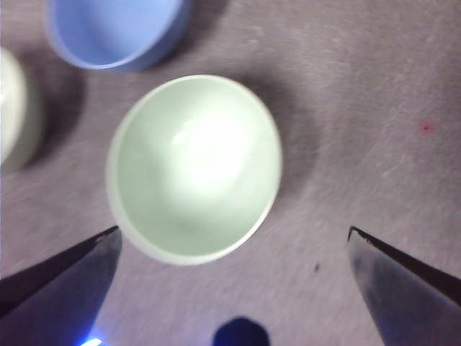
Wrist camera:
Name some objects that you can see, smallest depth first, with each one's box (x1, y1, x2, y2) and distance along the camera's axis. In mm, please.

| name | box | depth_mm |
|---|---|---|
| light green bowl | [107, 75, 282, 265] | 291 |
| light green bowl | [0, 48, 45, 175] | 298 |
| blue bowl | [47, 0, 192, 71] | 327 |

